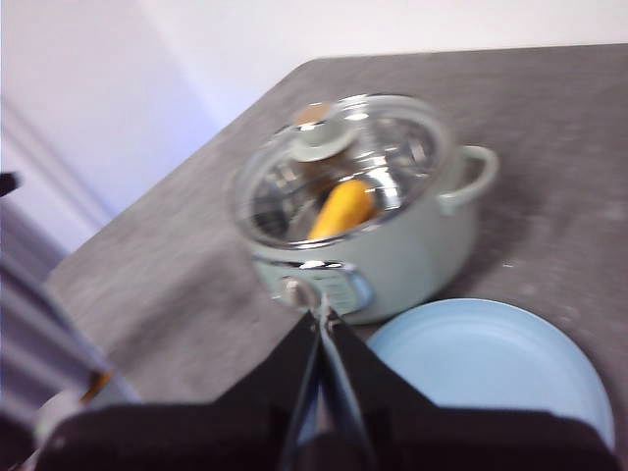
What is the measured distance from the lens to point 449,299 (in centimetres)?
41.6

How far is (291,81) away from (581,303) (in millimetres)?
824

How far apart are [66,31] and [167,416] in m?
1.435

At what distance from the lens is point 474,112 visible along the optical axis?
666mm

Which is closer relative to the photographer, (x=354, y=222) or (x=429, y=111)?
(x=429, y=111)

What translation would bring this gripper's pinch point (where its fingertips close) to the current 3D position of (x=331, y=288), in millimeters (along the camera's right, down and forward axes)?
(8, 23, 263)

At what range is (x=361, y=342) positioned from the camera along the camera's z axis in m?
0.106

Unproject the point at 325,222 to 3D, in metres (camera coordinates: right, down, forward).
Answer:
(0.004, -0.013, 0.471)

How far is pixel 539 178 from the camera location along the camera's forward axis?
1.710ft

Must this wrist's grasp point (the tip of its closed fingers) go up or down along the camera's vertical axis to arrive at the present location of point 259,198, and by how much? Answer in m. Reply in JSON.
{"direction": "up", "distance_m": 0.066}

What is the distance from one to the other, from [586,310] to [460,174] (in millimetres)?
161

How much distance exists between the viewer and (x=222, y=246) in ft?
2.180

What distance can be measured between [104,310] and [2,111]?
2.827 feet

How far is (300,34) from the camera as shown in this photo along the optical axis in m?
1.051

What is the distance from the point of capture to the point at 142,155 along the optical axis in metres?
1.448

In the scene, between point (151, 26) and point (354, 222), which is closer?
point (354, 222)

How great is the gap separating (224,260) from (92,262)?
0.292 m

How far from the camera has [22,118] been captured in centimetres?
120.9

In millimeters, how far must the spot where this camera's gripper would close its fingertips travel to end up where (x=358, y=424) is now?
58

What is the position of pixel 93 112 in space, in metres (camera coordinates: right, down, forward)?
(-0.672, -0.360, 1.312)

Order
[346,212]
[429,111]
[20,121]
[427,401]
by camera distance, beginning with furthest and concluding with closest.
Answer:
[20,121]
[346,212]
[429,111]
[427,401]

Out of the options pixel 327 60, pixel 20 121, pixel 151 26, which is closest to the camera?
pixel 327 60

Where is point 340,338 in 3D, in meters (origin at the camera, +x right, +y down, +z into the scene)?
(0.005, 0.026, 0.108)

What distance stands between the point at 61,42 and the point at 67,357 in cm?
102.3

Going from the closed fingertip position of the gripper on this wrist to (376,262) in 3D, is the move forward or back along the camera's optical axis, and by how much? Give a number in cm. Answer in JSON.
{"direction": "forward", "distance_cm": 24.9}

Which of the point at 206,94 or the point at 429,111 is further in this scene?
the point at 206,94

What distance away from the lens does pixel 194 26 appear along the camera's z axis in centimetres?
127.9
